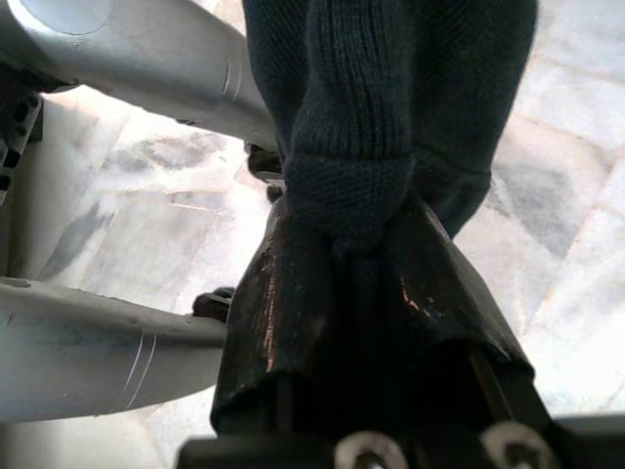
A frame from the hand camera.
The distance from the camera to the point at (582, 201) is 0.751 m.
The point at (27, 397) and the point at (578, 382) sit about 0.805 m from each other.
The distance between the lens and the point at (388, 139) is 0.062 m.
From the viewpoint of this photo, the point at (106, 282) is 0.874 m away.
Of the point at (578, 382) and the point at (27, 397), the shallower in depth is the point at (27, 397).
